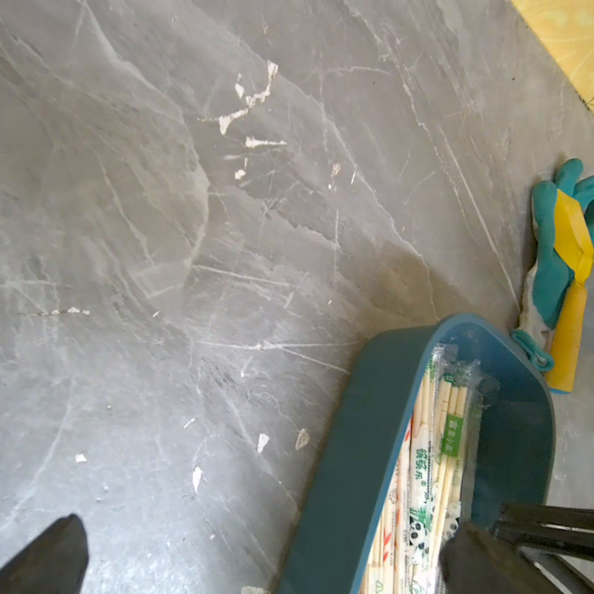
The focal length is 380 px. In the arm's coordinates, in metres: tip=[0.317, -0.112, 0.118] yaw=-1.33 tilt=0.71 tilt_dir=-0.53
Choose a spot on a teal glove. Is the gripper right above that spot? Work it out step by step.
Teal glove: at (548, 279)
Going straight down, the gripper lands at: (144, 441)
Error right in the picture ≈ 0.394 m
Error up in the picture ≈ 0.100 m
Picture right, in the arm's axes = (cos(yaw), sin(yaw)) = (cos(-1.33), sin(-1.33)) = (0.238, -0.971)
Picture up, in the arm's axes = (-sin(yaw), cos(yaw)) = (0.971, 0.238)
Move = error right * picture right + error up * picture up = 0.394 * (0.238, -0.971) + 0.100 * (0.971, 0.238) = (0.191, -0.359) m
Goal = tip + move = (0.317, -0.112) + (0.191, -0.359) = (0.508, -0.471) m
Length of the move = sqrt(0.191^2 + (-0.359)^2) = 0.407 m
Lined up (within 0.02 m)? 0.407 >= 0.02, so no
